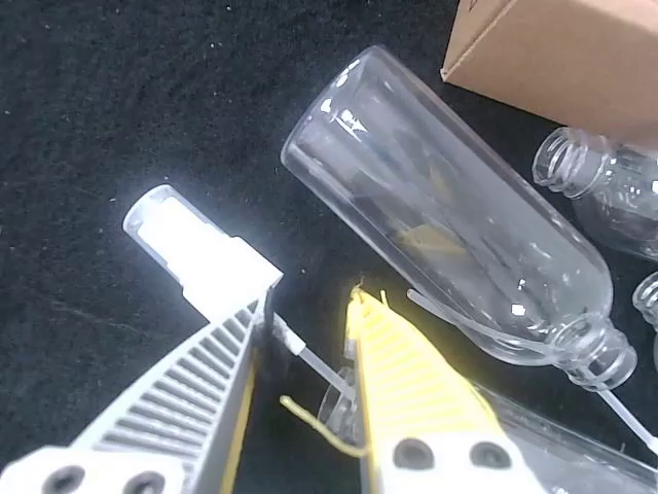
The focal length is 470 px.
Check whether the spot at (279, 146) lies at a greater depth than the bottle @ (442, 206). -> Yes.
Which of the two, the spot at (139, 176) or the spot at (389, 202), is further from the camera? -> The spot at (139, 176).
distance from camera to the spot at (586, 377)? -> 12.6 cm.
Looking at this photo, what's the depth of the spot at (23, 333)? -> 13.3 cm.
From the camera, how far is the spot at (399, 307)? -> 14.8 cm.
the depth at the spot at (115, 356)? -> 13.5 cm.
